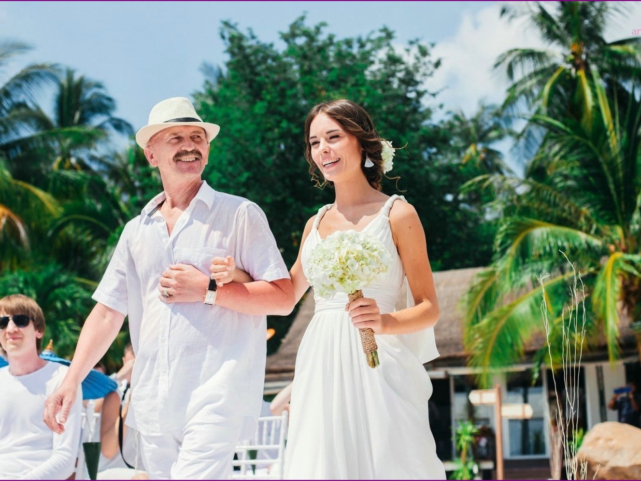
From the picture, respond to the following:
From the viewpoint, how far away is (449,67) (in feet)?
211

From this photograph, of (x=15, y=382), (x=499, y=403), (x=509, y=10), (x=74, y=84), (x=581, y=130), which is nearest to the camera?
(x=15, y=382)

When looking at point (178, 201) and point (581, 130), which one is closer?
point (178, 201)

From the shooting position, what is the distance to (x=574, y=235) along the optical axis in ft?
64.1

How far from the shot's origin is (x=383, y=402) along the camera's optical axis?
4.04 m

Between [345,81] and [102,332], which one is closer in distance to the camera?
[102,332]

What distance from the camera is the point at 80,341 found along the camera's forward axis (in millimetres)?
4410

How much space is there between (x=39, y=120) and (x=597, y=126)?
2127 centimetres

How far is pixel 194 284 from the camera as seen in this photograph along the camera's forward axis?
4047 millimetres

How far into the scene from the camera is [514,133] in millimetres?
32727

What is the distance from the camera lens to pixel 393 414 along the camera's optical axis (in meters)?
4.02

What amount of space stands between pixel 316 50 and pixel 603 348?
1280 cm

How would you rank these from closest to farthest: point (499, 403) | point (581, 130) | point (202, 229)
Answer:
point (202, 229) → point (499, 403) → point (581, 130)

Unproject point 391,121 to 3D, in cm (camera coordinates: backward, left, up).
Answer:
(-2642, -211, 354)

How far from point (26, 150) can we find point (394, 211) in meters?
29.6

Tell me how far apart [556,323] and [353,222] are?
15.4m

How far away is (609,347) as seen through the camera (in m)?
17.7

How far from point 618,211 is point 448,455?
9099 millimetres

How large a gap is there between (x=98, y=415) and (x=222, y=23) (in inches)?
876

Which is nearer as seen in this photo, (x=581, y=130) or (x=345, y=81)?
(x=581, y=130)

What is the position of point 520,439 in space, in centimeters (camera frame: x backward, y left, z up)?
(-2452, -550, -548)

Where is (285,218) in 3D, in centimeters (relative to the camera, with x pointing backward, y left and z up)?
(-2504, 100, 61)

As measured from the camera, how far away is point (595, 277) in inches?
800
